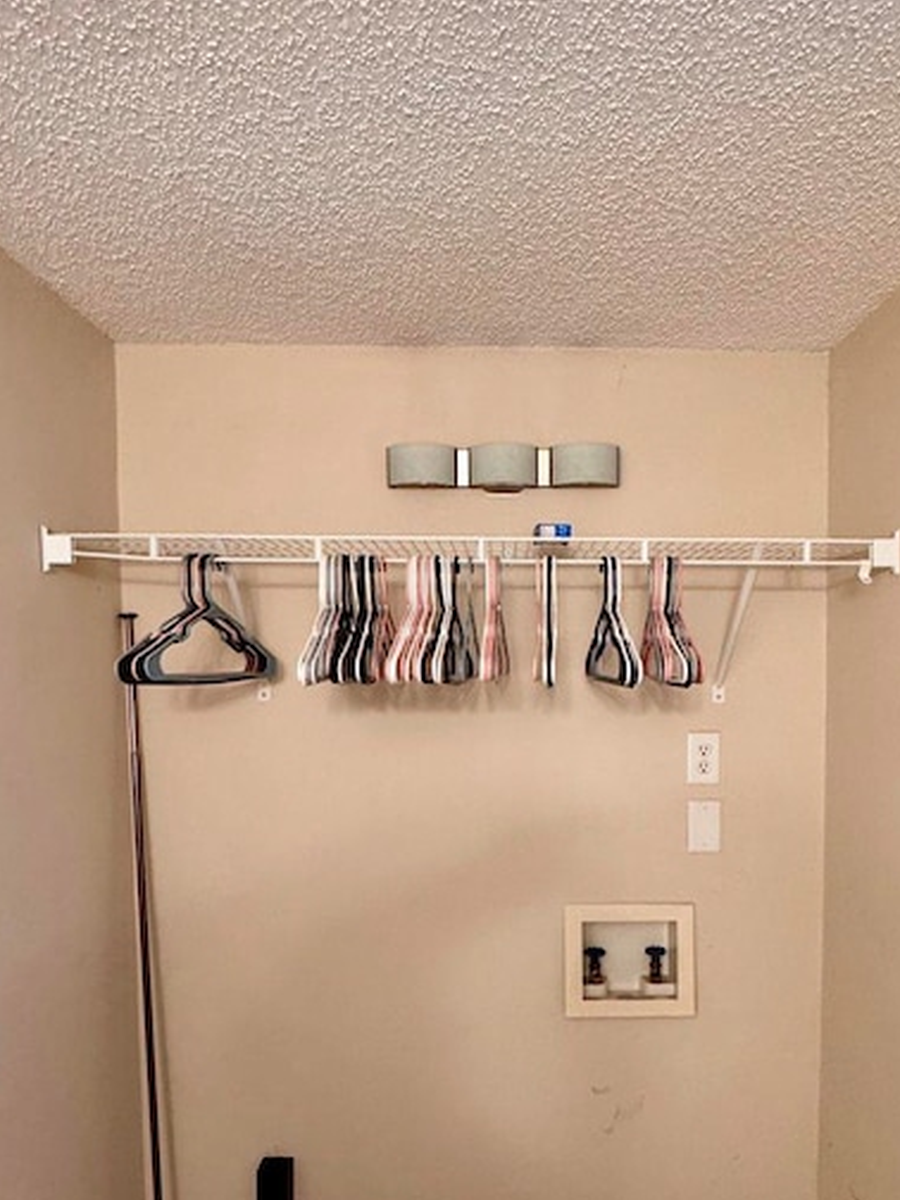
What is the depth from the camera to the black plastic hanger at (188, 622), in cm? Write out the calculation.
Edges: (117, 664), (278, 665)
Actual size across the line of sight ≈ 34.6 cm
Size in the image = √((278 − 117)² + (665 − 664)²) = 161 px
Focal length ≈ 800 px
Distance = focal length × actual size / size in the image = 800 × 34.6 / 161 = 171.9 cm
